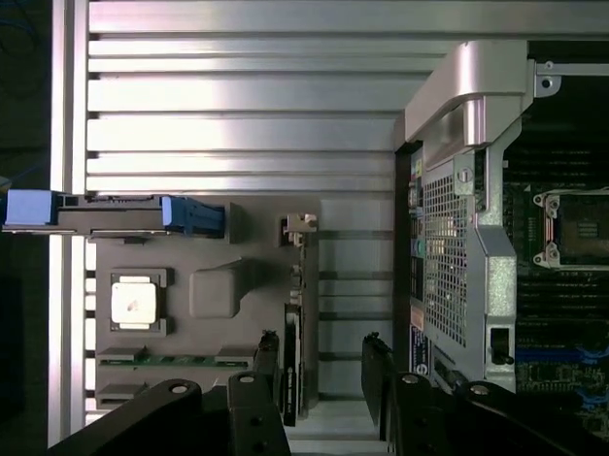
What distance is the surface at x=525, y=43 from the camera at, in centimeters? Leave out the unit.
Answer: 20.8
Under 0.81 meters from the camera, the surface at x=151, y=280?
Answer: yes
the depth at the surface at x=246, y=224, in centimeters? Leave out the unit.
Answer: 37.4
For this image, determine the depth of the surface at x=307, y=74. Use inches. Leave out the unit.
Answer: 15.0
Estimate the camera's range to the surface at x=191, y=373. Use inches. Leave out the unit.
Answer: 14.5
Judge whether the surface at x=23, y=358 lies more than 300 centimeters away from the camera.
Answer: no
